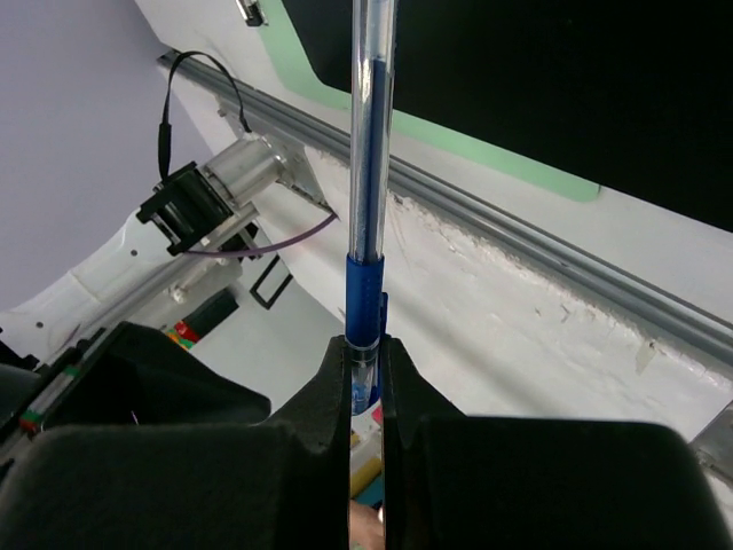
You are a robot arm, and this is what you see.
(1) camera to the point at (396,363) distance pls
Report lengths in millimeters. Leave out the unit.
Solution: 115
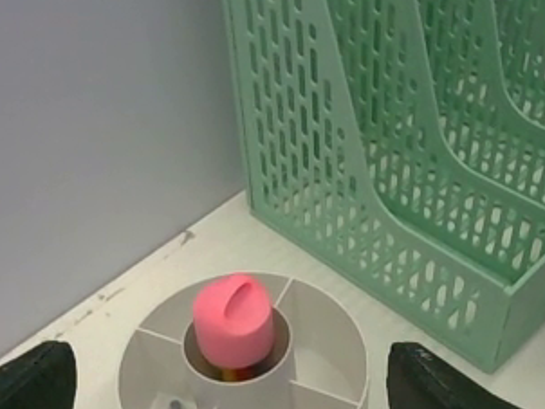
(2) camera to the point at (332,244) distance pls
Report lengths in millimeters. Leave out the unit.
Solution: 562
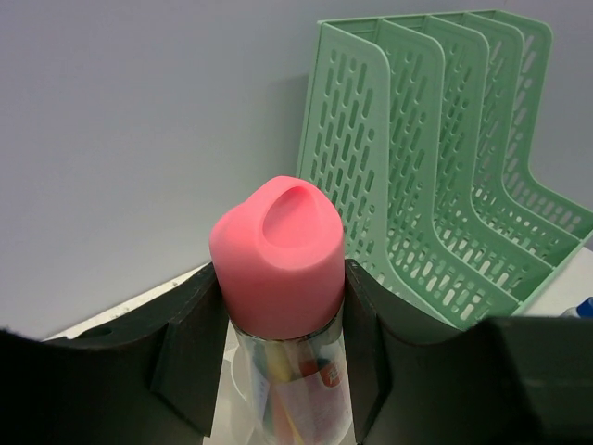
(3) camera to the point at (477,95) distance pls
Report lengths in millimeters. Leave out the unit.
Solution: 383
